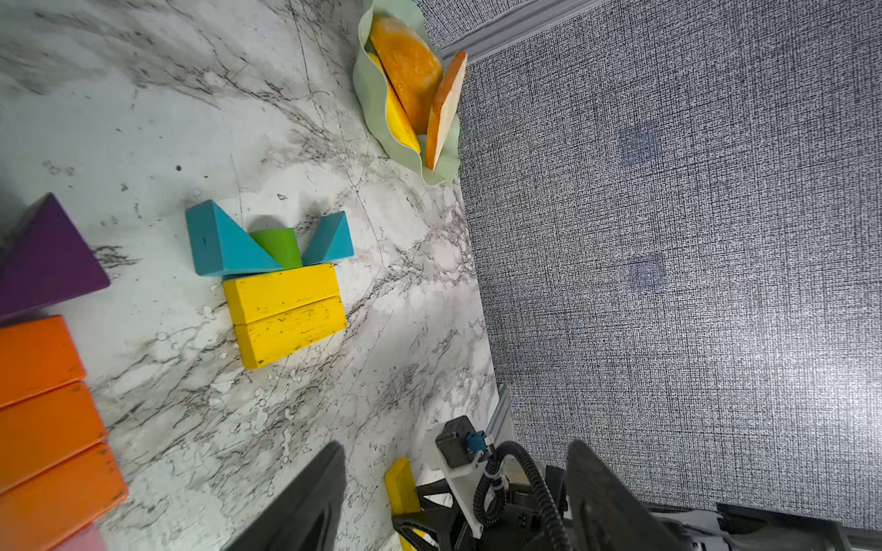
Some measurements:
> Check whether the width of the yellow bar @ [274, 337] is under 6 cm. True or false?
True.
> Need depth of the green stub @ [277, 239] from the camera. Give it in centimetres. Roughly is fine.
23 cm.
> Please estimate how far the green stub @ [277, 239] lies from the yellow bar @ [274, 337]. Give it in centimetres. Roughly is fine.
7 cm.
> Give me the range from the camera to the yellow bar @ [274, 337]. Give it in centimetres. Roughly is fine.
22 cm.
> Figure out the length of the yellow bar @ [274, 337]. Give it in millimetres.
86 mm.
